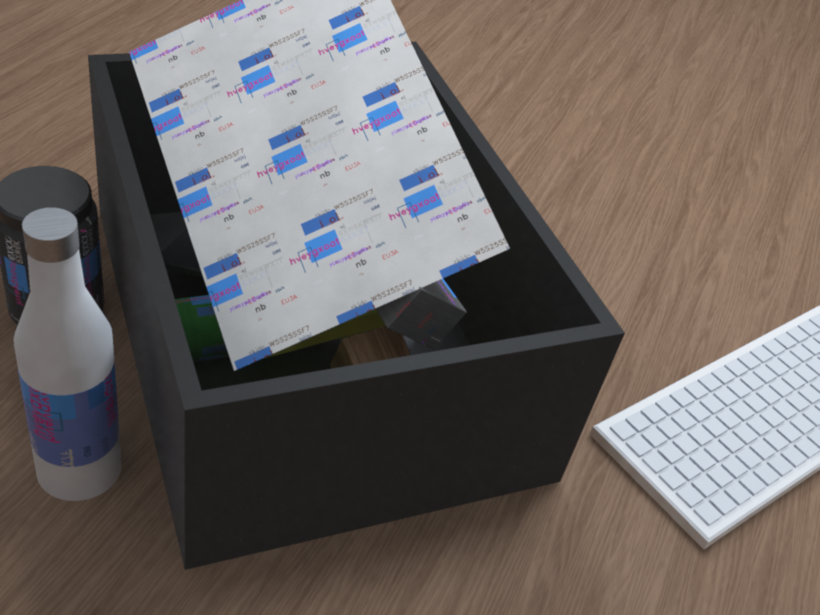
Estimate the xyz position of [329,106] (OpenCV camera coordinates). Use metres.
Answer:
(-0.061, -0.153, 0.732)

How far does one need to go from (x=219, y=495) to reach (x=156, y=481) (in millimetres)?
115

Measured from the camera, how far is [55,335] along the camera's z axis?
59.0 centimetres

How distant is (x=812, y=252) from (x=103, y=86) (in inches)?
29.88

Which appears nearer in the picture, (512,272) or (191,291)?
(512,272)

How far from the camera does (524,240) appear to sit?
74.9cm

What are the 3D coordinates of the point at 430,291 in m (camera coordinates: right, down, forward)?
(0.014, -0.011, 0.674)

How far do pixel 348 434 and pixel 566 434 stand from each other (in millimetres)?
188

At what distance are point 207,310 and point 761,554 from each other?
1.571 ft

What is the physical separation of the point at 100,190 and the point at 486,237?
40.0cm

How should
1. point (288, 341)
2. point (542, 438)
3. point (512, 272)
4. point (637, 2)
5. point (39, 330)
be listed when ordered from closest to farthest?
point (39, 330) → point (288, 341) → point (542, 438) → point (512, 272) → point (637, 2)

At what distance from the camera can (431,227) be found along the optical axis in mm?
681

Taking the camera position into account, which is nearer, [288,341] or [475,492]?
[288,341]

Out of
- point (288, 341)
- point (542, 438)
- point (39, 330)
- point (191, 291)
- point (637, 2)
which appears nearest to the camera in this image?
point (39, 330)

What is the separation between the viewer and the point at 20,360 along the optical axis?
0.61 m

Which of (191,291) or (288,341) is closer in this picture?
(288,341)

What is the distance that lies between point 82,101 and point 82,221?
36.7 centimetres

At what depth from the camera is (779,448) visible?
816 millimetres

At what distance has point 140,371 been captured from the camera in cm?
76.5

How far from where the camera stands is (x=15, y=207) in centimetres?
72.4

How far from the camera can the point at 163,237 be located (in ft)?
2.98

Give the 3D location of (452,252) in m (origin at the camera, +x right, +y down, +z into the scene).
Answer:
(0.029, -0.038, 0.672)

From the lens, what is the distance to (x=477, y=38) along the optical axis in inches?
51.65
